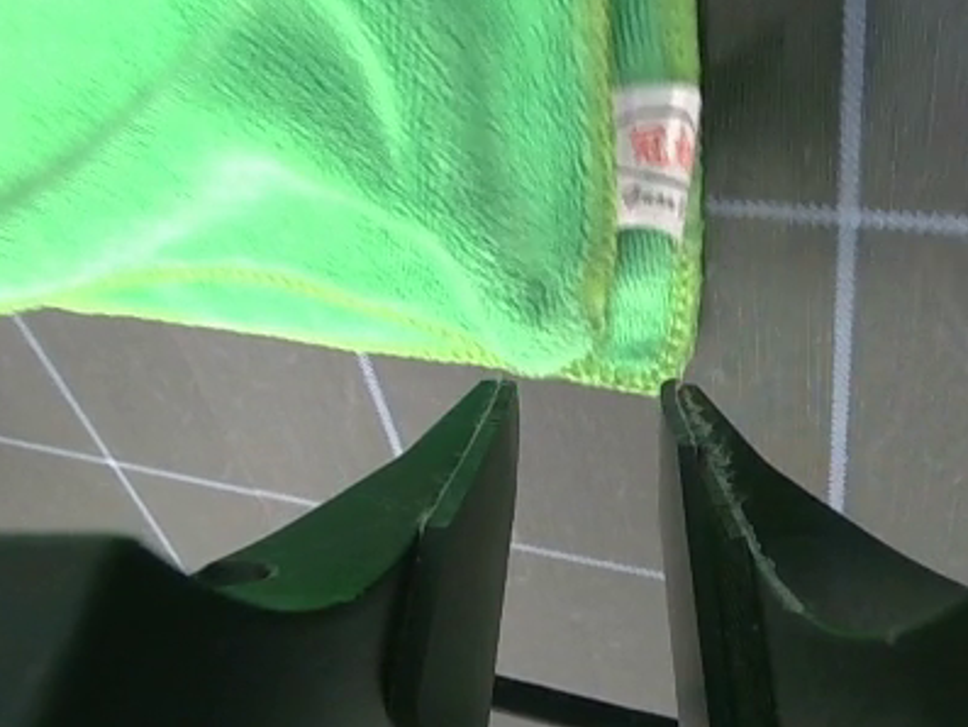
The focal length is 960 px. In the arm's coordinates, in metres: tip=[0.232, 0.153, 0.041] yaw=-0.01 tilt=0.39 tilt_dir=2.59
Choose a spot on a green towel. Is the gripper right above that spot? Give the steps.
Green towel: at (247, 18)
Where the gripper would land: (621, 328)
Error right in the picture ≈ -0.059 m
Error up in the picture ≈ 0.048 m
Picture right, in the arm's axes = (cos(yaw), sin(yaw)) = (cos(-0.01), sin(-0.01)) = (1.000, -0.010)
Picture up, in the arm's axes = (-sin(yaw), cos(yaw)) = (0.010, 1.000)
Move = error right × picture right + error up × picture up = -0.059 × (1.000, -0.010) + 0.048 × (0.010, 1.000) = (-0.059, 0.049) m
Target = tip + move = (0.232, 0.153) + (-0.059, 0.049) = (0.173, 0.202) m
Length of the move = √((-0.059)² + 0.049²) = 0.077 m
Lined up (within 0.02 m)? 0.077 ≥ 0.02, so no
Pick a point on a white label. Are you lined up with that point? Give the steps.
White label: at (654, 115)
Where the gripper would land: (621, 328)
Error right in the picture ≈ 0.003 m
Error up in the picture ≈ 0.038 m
Picture right, in the arm's axes = (cos(yaw), sin(yaw)) = (cos(-0.01), sin(-0.01)) = (1.000, -0.010)
Picture up, in the arm's axes = (-sin(yaw), cos(yaw)) = (0.010, 1.000)
Move = error right × picture right + error up × picture up = 0.003 × (1.000, -0.010) + 0.038 × (0.010, 1.000) = (0.003, 0.038) m
Target = tip + move = (0.232, 0.153) + (0.003, 0.038) = (0.235, 0.191) m
Length of the move = √(0.003² + 0.038²) = 0.038 m
Lined up (within 0.02 m)? 0.038 ≥ 0.02, so no
